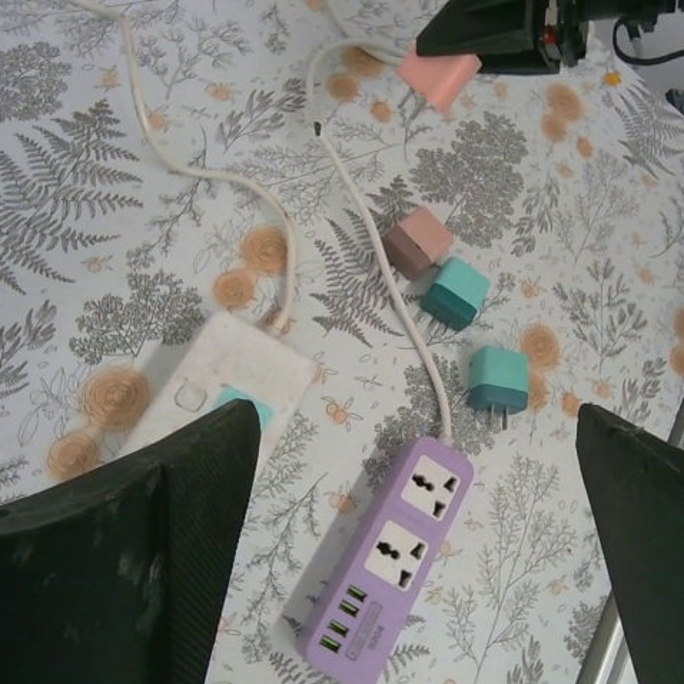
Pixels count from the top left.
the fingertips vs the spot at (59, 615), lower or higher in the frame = higher
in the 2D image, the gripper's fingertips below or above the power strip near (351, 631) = above
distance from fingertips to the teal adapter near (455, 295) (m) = 0.294
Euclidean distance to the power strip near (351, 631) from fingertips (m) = 0.245
